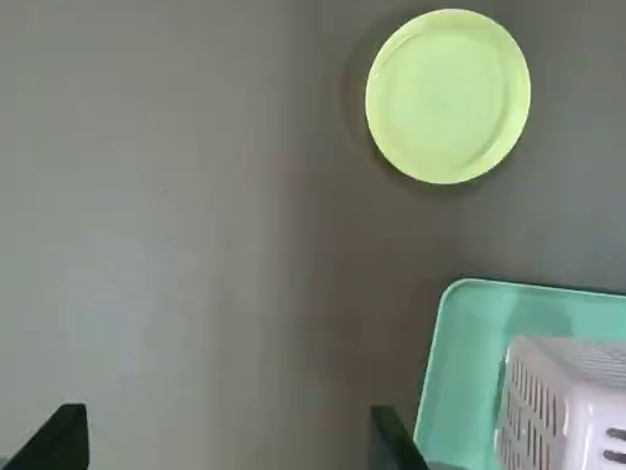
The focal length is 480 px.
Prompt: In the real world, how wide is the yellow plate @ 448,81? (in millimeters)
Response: Around 187 mm across.

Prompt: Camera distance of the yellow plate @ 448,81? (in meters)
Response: 0.535 m from the camera.

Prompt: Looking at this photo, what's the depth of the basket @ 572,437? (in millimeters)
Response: Somewhere near 335 mm.

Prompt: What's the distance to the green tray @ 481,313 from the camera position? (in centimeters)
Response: Estimated at 58.4 cm.

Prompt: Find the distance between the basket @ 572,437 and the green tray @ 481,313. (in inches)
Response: About 10.3 in apart.

